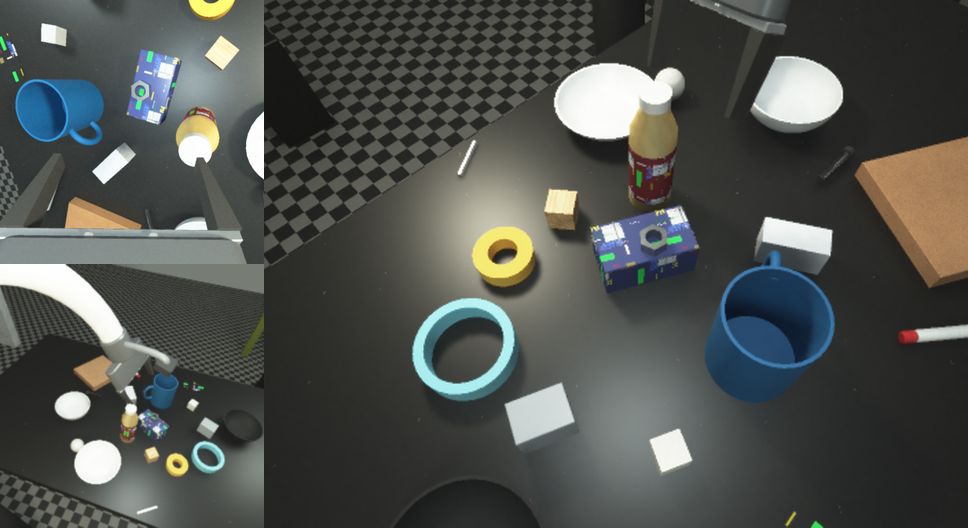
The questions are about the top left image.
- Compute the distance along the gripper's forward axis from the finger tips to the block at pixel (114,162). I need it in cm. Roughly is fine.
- Along the gripper's pointing direction, the block at pixel (114,162) lies ahead of the fingertips by 13cm.
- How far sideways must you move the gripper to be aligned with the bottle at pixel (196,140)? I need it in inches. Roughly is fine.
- With respect to the gripper tips, the lateral displacement of the bottle at pixel (196,140) is 2in to the right.
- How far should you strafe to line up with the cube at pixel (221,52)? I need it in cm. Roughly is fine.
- The left/right displacement of the cube at pixel (221,52) relative to the tool tip is 11cm to the right.
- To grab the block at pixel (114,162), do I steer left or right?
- In the photo, the block at pixel (114,162) is found to the left of the gripper.
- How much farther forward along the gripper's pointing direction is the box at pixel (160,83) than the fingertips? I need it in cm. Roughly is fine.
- Measured along the approach axis, the fingertips are short of the box at pixel (160,83) by 15cm.
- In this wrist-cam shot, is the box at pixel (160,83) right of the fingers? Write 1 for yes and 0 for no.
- 1
